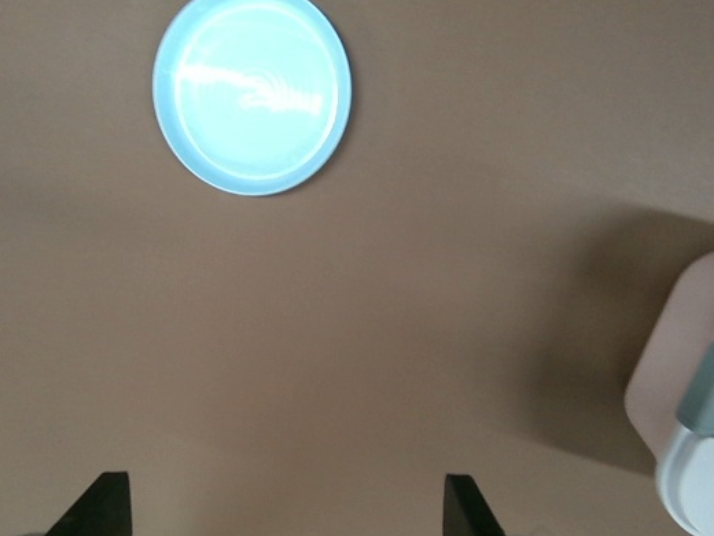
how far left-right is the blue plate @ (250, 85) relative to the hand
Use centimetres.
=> That's 5.6 centimetres to the left.
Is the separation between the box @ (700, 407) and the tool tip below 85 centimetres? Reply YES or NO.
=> YES
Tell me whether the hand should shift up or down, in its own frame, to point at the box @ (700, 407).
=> Go down.
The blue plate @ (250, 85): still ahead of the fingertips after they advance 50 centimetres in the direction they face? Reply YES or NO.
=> NO
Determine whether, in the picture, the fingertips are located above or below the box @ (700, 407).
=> The fingertips appear below the box @ (700, 407) in the picture.
